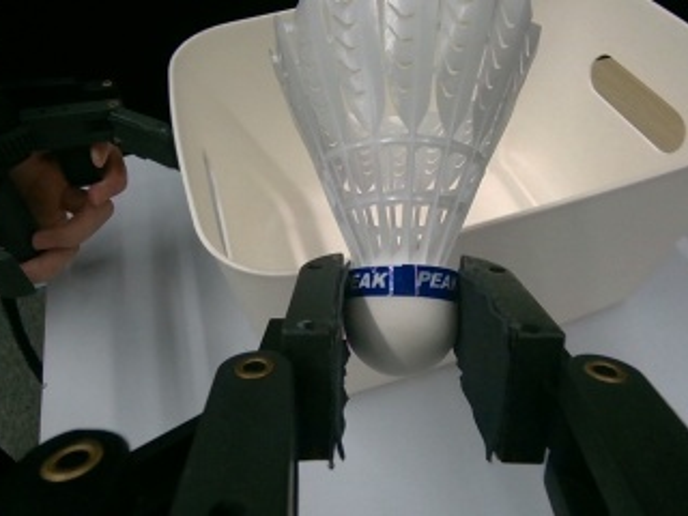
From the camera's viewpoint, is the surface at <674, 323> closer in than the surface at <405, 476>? Nope
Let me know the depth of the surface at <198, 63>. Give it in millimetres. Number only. 251
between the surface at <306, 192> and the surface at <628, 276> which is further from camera surface at <306, 192>
